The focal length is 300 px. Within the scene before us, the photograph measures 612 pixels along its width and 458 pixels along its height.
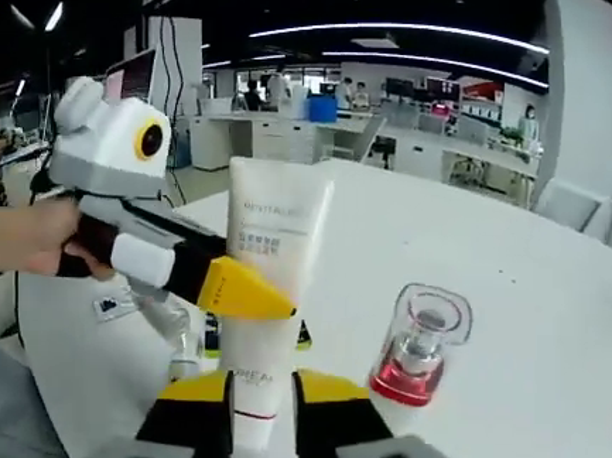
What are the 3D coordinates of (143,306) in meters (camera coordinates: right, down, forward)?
(-0.204, 0.098, 0.328)

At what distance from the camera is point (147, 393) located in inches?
8.89

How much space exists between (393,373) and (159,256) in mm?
132

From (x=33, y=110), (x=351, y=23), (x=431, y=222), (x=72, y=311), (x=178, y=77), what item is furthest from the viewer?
(x=351, y=23)

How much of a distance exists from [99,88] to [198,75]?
15.596ft

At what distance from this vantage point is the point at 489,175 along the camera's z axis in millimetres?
3899

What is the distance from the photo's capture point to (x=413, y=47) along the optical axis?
4.80 metres

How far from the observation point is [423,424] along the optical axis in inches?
8.65

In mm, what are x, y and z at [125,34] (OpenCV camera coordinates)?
(-2772, -3231, 3386)

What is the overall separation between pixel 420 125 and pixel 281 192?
14.631ft

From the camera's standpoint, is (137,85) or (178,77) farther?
(178,77)

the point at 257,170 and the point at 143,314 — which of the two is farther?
the point at 143,314

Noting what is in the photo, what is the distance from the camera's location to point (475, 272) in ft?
1.55

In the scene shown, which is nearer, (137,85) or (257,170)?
(257,170)

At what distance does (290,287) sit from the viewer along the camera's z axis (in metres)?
0.16

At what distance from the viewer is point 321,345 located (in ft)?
1.03

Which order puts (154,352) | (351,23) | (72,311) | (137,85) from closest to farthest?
1. (154,352)
2. (72,311)
3. (137,85)
4. (351,23)

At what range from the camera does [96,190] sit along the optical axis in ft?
0.46

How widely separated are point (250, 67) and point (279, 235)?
6169 millimetres

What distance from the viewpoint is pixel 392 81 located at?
4.70 m

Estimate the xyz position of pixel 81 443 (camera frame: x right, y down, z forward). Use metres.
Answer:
(-0.191, 0.192, 0.153)

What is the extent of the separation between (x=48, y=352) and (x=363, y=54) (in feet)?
20.99

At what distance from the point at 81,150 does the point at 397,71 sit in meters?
6.07
